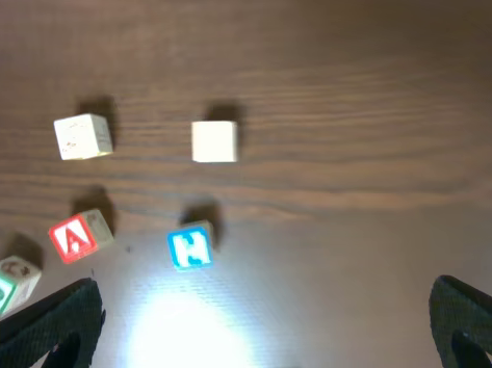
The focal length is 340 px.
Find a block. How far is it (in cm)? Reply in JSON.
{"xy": [81, 130], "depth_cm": 25.7}
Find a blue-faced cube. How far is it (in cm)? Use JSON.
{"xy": [190, 239], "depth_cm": 26.1}
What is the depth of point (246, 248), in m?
0.292
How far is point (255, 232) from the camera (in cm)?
29.2
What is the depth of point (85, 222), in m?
0.263
